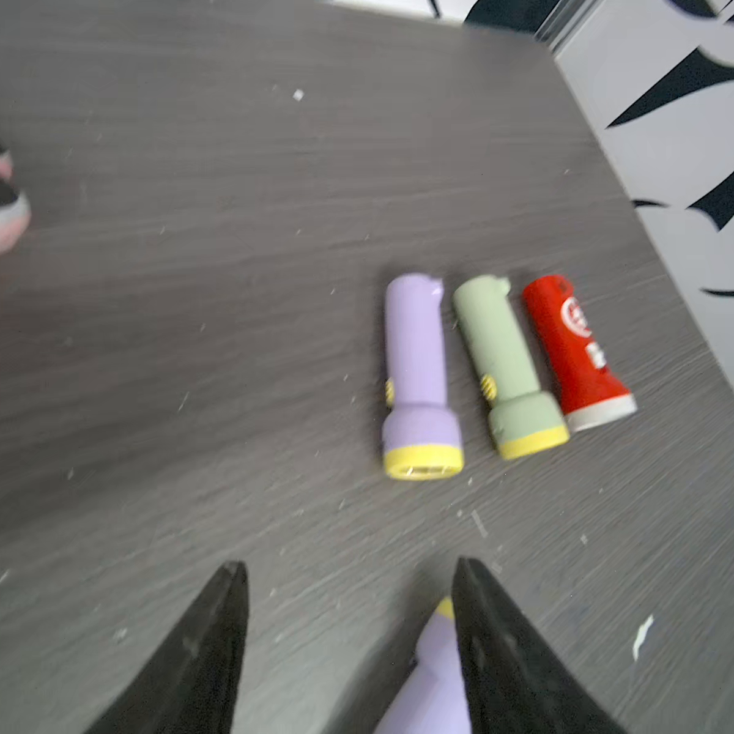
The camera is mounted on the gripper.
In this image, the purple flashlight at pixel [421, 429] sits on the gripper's right.
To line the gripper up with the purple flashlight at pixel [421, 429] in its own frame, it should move 0.042 meters right and 0.050 meters down.
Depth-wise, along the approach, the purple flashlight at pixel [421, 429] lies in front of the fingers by 0.122 meters.
